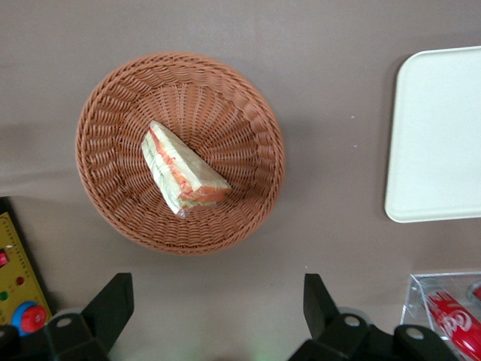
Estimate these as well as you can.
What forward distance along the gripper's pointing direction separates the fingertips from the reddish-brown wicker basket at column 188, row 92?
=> about 27.9 centimeters
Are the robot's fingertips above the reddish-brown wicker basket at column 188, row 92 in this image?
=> no
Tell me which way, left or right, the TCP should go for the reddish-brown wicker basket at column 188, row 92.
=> left
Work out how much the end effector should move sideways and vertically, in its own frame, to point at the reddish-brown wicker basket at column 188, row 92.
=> 6.4 centimeters left and 14.0 centimeters up
